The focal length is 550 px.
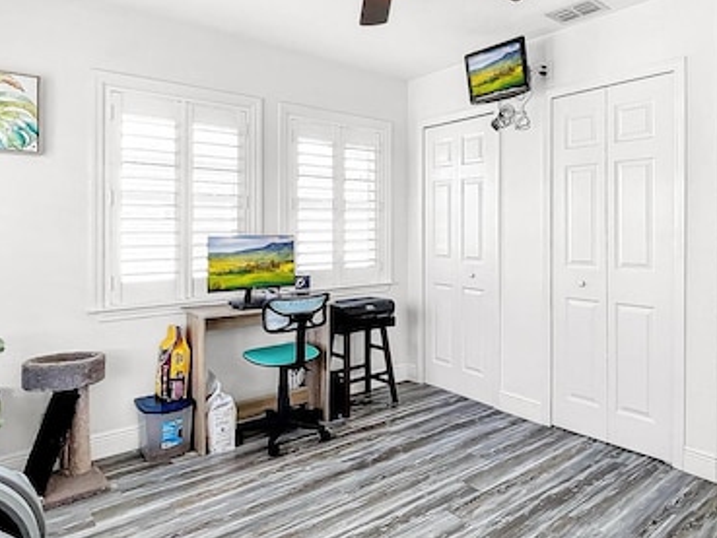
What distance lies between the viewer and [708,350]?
2.75 metres

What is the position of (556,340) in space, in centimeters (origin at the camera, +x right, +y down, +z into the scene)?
(135, 48, 361)

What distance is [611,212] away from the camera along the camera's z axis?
318 cm

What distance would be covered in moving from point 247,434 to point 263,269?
106 cm

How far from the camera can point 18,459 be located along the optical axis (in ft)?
11.2

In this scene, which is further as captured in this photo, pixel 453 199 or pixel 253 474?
pixel 453 199

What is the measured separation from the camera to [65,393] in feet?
10.6

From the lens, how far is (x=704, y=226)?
2.71 meters

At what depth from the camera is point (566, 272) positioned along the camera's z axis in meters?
3.50

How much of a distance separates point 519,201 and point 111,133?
2.63 m

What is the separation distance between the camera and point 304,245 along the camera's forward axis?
4.29m

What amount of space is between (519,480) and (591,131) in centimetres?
212

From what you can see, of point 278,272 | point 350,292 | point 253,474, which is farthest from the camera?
point 350,292

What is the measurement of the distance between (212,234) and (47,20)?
4.93 ft

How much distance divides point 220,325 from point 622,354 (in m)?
2.56

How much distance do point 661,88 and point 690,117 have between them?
260 millimetres

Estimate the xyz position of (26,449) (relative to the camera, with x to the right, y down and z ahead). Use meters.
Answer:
(-1.76, 0.96, 3.42)

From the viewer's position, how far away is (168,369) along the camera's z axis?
142 inches

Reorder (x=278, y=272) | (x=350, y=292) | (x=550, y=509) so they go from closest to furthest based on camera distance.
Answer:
(x=550, y=509) → (x=278, y=272) → (x=350, y=292)

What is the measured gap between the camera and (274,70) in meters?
4.07

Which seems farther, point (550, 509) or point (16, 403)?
point (16, 403)

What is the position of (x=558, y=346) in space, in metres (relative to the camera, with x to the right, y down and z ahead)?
(1.36, 0.52, 3.60)
